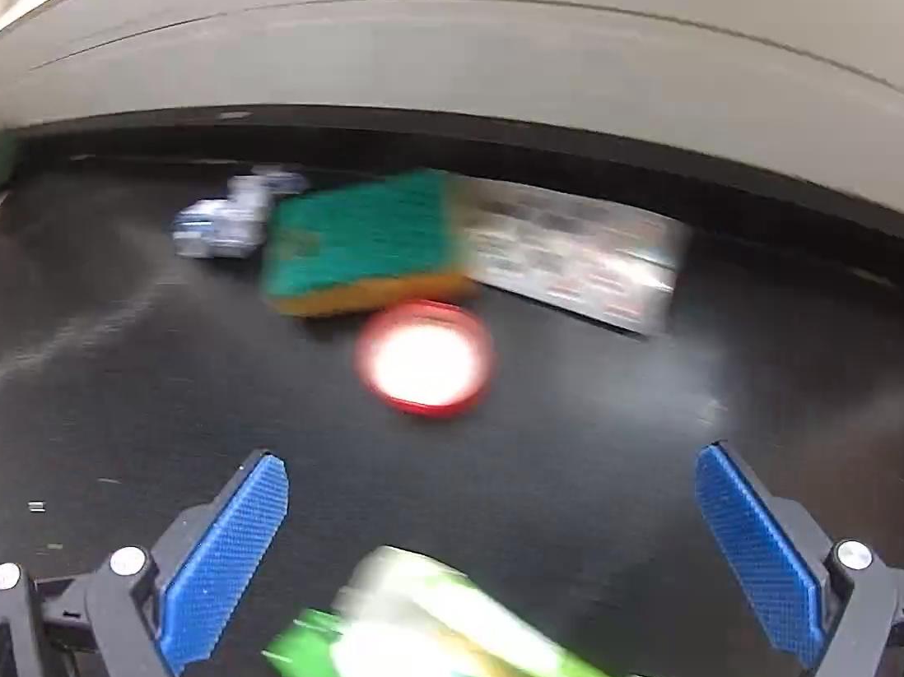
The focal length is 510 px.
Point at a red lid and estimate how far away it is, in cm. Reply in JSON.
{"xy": [424, 354], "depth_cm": 22.0}
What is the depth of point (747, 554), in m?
0.083
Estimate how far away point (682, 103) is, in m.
0.216
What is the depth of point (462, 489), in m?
0.205
